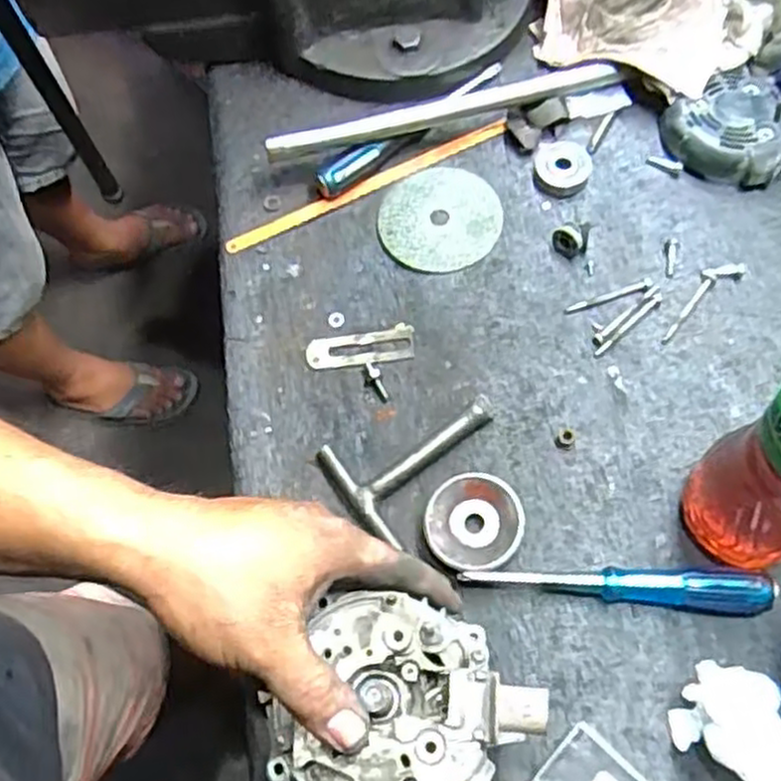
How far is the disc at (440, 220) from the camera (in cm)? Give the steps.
Opposite edges: (376, 220), (504, 220)
True span ≈ 10.6 cm
Apparent span = 504 - 376 = 128 px
Focal length ≈ 770 px
Distance = focal length * true span / apparent span = 770 * 10.6 / 128 = 63.8 cm
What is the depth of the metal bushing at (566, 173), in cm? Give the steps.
Opposite edges: (532, 169), (592, 169)
True span ≈ 5.0 cm
Apparent span = 592 - 532 = 60 px
Distance = focal length * true span / apparent span = 770 * 5.0 / 60 = 64.2 cm
